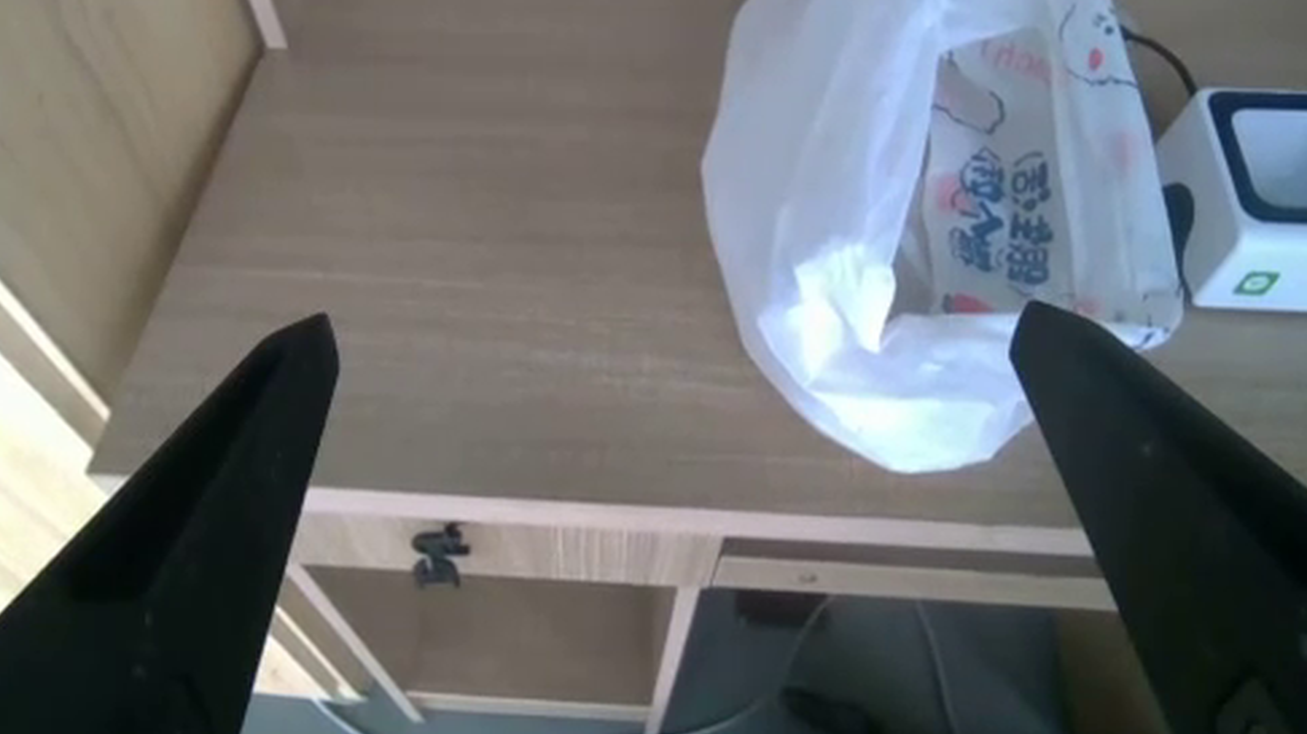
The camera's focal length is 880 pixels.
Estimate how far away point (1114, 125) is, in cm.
46.3
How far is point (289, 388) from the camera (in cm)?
11.3
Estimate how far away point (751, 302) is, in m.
0.410
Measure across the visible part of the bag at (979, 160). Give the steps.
Real span ≈ 23.4 cm
Edges: (711, 236), (1140, 115)
Apparent span = √((1140 − 711)² + (236 − 115)²) = 446 px
